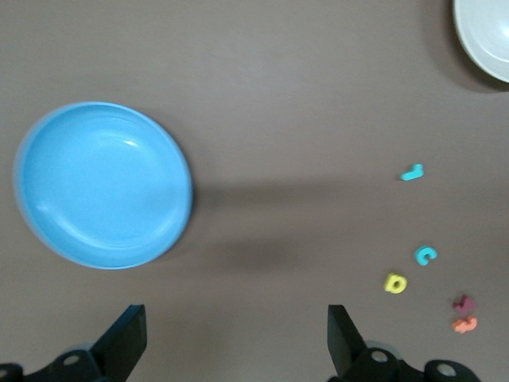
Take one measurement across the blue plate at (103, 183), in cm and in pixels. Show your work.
Real size ≈ 19.5 cm
Edges: (102, 103), (102, 268)
Size in pixels = 268 - 103 = 165 px
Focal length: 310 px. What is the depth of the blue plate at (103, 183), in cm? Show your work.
Distance from the camera = focal length · real size / size in pixels = 310 · 19.5 / 165 = 36.6 cm
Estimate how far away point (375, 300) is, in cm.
42.5
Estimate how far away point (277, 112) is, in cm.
36.8
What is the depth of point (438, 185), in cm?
39.4
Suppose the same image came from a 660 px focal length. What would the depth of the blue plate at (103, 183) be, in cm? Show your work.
Distance from the camera = focal length · real size / size in pixels = 660 · 19.5 / 165 = 78.0 cm
